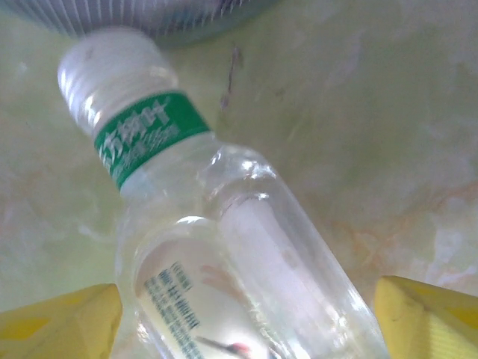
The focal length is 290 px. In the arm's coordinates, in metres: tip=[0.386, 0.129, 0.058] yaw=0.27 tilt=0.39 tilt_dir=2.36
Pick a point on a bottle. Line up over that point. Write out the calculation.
Bottle: pixel (247, 284)
Going straight down, the gripper lands at: (246, 294)
Error right in the picture: about 0.002 m
Error up in the picture: about 0.007 m
Picture right, in the arm's axes = (cos(yaw), sin(yaw)) = (cos(0.27), sin(0.27)) = (0.964, 0.267)
Picture up, in the arm's axes = (-sin(yaw), cos(yaw)) = (-0.267, 0.964)
Move = error right * picture right + error up * picture up = 0.002 * (0.964, 0.267) + 0.007 * (-0.267, 0.964) = (0.000, 0.007) m
Target = tip + move = (0.386, 0.129) + (0.000, 0.007) = (0.386, 0.136) m
Length of the move = sqrt(0.000^2 + 0.007^2) = 0.007 m
Lined up to begin with (within 0.02 m)? 0.007 < 0.02, so yes
